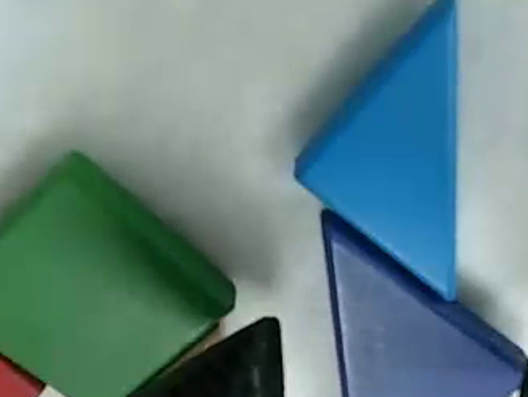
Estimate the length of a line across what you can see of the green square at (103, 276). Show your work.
Physical span: about 3.5 cm
Opposite edges: (26, 369), (155, 215)
Span in pixels = sqrt((155 - 26)^2 + (369 - 215)^2) = 201 px
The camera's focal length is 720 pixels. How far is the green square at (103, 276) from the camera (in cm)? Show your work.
Depth = focal length * physical span / span in pixels = 720 * 3.5 / 201 = 12.5 cm
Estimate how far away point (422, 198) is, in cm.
11.7
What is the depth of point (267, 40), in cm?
11.0
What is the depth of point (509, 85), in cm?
11.6
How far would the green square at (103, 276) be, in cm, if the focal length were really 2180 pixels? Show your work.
Depth = focal length * physical span / span in pixels = 2180 * 3.5 / 201 = 38.0 cm
